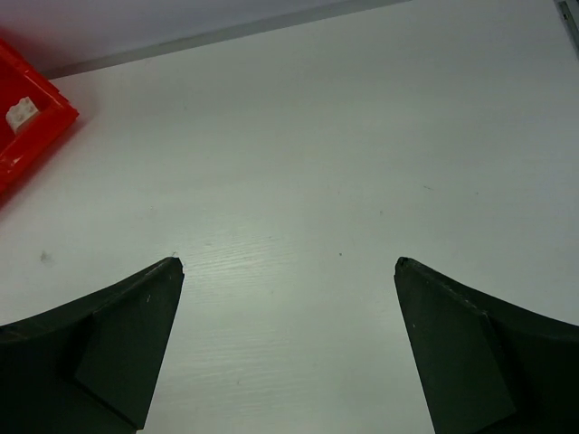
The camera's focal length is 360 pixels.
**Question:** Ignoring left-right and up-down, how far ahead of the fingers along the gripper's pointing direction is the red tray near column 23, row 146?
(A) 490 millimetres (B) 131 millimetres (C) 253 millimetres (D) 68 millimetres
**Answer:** (C)

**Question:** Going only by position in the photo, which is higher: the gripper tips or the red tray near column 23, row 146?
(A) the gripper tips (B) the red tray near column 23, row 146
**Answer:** (B)

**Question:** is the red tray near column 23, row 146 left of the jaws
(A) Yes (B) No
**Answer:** (A)

